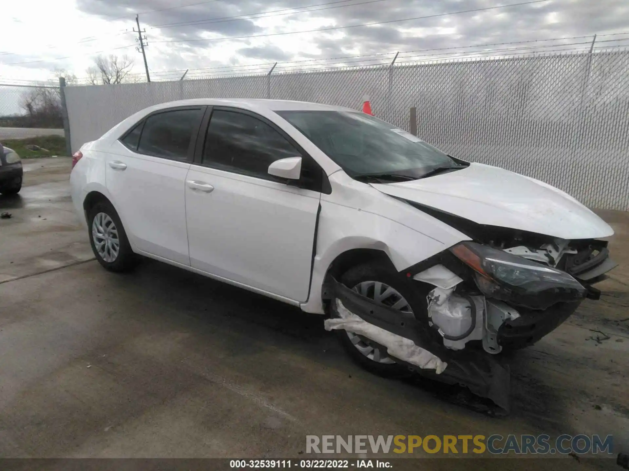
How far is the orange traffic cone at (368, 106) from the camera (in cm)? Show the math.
Opposite edges: (365, 94), (370, 115)
Physical size ≈ 34.0 cm
Size in the image = √((370 − 365)² + (115 − 94)²) = 22 px
Focal length ≈ 500 px
Distance from the camera = focal length × physical size / size in the image = 500 × 34.0 / 22 = 772.7 cm
